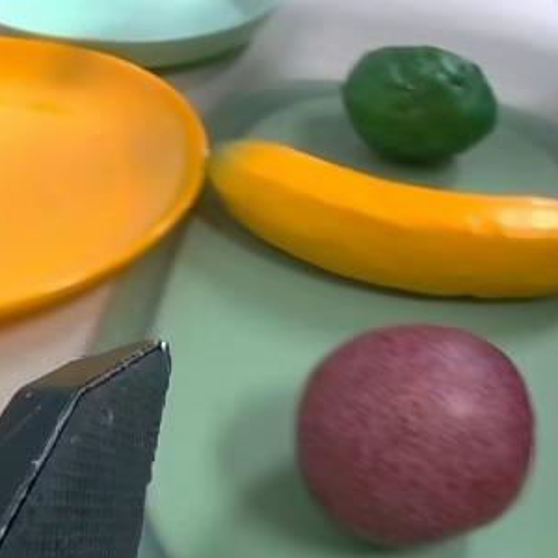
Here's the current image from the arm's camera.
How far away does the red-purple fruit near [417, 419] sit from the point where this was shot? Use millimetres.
170
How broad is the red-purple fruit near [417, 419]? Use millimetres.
57
